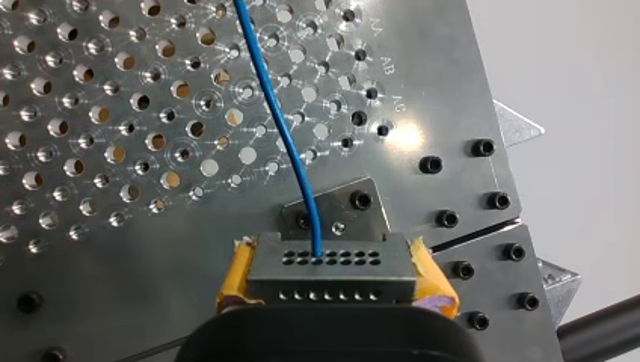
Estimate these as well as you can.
[request] Find the depth of the point at <64, 184>. I need it in cm.
[reply] 21.9 centimetres
[request] Find the distance between the point at <116, 151> and the camera. I need it in cm.
[reply] 22.2 centimetres
[request] Give the depth of the point at <103, 77> relative to the camera. I need it in cm.
[reply] 21.7 centimetres
